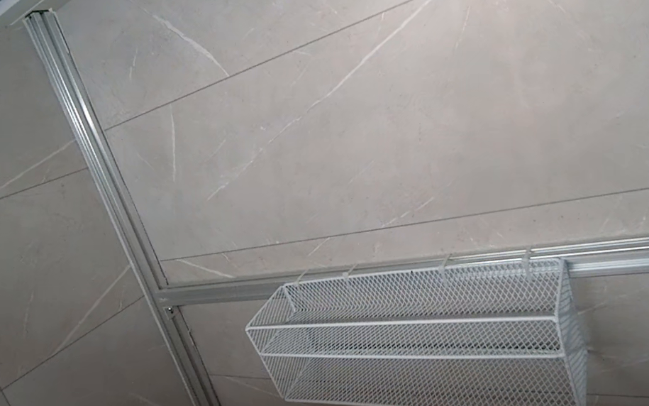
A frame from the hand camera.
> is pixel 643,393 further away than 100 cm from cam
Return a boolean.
false
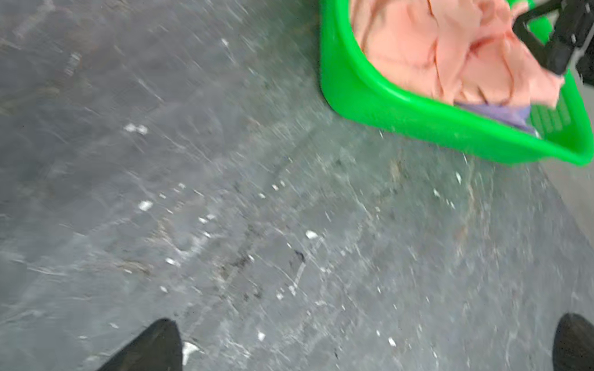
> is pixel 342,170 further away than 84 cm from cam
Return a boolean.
false
